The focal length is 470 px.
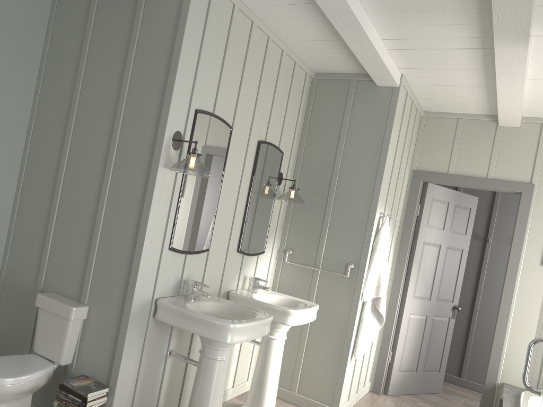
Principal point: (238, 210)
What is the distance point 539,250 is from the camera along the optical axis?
4.00 meters

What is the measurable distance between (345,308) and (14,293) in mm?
2426

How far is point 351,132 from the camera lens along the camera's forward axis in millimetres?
3861

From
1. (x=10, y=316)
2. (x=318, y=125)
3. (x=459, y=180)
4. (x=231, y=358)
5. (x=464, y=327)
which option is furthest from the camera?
(x=464, y=327)

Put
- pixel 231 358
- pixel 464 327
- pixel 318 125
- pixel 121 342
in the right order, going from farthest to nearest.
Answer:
pixel 464 327
pixel 318 125
pixel 231 358
pixel 121 342

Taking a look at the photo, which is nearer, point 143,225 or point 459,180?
point 143,225

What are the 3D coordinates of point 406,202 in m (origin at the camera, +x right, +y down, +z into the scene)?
(1.64, -0.08, 4.57)

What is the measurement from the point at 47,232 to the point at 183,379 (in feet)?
4.25

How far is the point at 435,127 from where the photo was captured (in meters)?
4.51

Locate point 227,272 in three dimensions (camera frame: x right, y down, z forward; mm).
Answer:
(-79, 442, 3349)

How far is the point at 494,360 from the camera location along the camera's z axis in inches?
160

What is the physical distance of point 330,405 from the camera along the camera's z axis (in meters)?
3.73

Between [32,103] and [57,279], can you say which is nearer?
[57,279]

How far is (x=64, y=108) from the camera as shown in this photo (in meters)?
2.98

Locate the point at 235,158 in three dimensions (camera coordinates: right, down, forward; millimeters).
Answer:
(-20, -361, 3210)

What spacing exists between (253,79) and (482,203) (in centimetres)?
358

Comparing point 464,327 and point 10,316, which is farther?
point 464,327

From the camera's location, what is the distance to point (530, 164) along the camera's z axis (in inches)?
161

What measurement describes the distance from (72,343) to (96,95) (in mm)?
1465

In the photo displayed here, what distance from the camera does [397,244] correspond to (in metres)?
4.57

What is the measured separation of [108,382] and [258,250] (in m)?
1.55

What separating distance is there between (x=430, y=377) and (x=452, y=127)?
2531 millimetres

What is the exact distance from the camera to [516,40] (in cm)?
255
